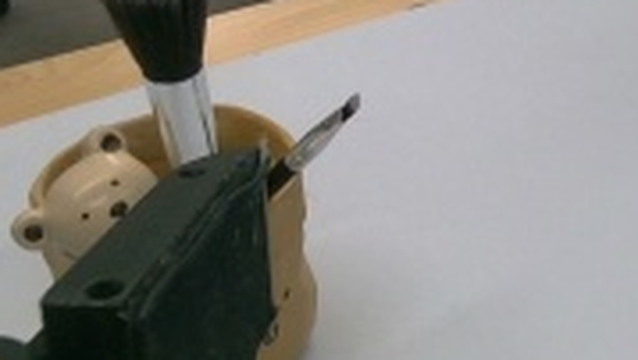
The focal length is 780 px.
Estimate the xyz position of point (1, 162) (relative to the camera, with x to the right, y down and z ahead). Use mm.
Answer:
(-142, -9, 384)

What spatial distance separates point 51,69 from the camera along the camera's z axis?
49.0 cm

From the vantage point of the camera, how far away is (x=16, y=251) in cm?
33.7

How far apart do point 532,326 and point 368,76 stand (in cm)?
19.4

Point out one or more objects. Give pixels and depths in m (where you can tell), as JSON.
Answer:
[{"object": "thinner brush", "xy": [315, 140]}, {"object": "cup", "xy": [101, 194], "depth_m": 0.201}]

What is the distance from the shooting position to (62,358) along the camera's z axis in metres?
0.071

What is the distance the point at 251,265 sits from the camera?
93 mm

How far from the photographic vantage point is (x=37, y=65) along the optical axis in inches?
19.40

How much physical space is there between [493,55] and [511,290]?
0.192 m

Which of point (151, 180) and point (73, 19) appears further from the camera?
point (73, 19)

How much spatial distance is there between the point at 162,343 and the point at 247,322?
0.021 m

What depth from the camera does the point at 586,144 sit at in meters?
0.376

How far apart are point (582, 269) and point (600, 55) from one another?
0.625 feet

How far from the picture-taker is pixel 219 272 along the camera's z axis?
3.31 inches

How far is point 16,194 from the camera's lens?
36.5 cm

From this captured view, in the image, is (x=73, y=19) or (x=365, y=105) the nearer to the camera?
(x=365, y=105)

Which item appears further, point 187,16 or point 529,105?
point 529,105

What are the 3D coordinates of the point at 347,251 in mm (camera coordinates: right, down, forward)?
(13, 29, 326)
